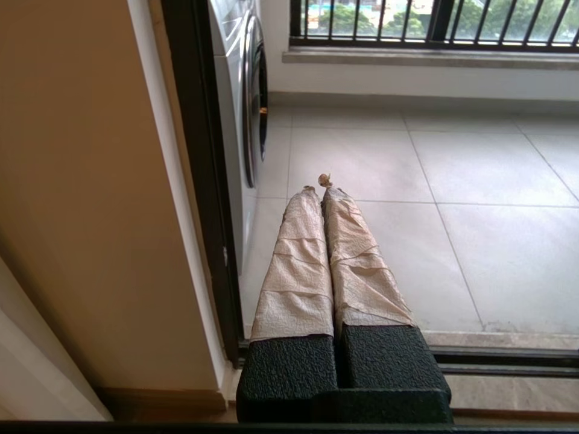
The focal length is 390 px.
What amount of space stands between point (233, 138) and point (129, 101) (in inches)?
18.78

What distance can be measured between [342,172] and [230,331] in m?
1.009

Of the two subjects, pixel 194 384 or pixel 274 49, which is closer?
pixel 194 384

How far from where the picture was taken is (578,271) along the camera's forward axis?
1319 millimetres

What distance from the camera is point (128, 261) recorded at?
1.833 ft

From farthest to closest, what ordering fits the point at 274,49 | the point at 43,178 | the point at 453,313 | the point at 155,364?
the point at 274,49 → the point at 453,313 → the point at 155,364 → the point at 43,178

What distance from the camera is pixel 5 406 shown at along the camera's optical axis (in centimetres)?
54.4

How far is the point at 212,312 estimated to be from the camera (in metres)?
0.760

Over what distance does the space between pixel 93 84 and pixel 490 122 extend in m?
1.946

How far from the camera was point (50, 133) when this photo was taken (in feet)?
1.396

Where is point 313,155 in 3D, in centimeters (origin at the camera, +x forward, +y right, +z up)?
(177.8, 10.7, 27.8)

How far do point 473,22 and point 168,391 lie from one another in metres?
2.025

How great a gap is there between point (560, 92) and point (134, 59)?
7.324 feet

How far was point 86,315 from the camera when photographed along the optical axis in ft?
2.098

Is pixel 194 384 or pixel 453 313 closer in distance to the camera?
pixel 194 384

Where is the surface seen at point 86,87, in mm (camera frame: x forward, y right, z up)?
(394, -205, 131)

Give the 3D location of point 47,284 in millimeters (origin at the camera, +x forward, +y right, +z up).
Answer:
(587, -368, -103)

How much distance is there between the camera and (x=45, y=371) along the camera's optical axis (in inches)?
23.67

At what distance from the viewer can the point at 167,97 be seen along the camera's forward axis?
478 millimetres

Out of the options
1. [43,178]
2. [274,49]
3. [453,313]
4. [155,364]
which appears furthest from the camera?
[274,49]

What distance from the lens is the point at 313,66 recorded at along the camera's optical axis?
1933mm

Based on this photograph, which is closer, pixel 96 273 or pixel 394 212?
pixel 96 273

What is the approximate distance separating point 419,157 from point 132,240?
1.481 meters
